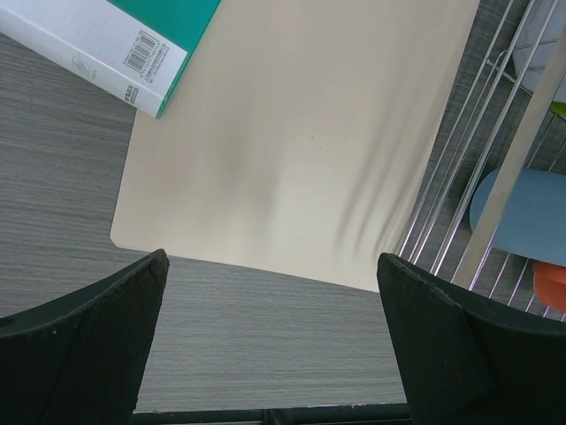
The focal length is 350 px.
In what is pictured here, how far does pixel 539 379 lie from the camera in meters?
0.060

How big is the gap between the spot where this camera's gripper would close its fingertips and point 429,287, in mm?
67

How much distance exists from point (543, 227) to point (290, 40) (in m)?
0.243

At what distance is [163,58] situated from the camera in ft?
0.739

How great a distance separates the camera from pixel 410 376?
0.114 meters

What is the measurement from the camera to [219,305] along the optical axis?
0.287 m

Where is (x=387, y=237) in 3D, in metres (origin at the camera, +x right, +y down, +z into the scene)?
(0.092, 0.021, 0.307)

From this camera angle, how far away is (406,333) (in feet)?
0.381

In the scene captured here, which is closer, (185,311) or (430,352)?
(430,352)

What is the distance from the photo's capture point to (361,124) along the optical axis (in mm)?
282

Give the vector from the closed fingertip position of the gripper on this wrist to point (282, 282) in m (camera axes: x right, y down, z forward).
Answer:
(0.002, 0.041, 0.151)

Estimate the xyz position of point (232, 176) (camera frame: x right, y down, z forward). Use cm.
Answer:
(-3.9, -2.9, 26.5)

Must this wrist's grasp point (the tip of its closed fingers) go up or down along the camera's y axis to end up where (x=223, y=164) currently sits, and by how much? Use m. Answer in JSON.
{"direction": "up", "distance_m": 0.056}

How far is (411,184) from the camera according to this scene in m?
0.302

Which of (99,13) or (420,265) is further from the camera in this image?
(420,265)

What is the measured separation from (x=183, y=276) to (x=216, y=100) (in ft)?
0.447

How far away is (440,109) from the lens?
0.294 metres

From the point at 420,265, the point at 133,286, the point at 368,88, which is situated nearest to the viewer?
the point at 133,286

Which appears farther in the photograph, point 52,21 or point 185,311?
point 185,311

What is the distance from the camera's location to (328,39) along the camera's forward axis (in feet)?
0.862

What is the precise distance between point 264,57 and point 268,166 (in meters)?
0.080

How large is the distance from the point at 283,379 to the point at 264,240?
13.9 centimetres

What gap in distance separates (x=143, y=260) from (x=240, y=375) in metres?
0.219

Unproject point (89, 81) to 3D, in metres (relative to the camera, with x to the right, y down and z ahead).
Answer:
(-0.128, -0.087, 0.226)

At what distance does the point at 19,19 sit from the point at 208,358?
0.878 feet

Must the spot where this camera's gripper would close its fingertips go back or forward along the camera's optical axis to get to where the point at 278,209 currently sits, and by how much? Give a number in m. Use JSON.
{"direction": "forward", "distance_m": 0.130}

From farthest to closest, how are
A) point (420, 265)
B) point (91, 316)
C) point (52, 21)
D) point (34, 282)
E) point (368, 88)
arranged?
point (420, 265) → point (368, 88) → point (34, 282) → point (52, 21) → point (91, 316)
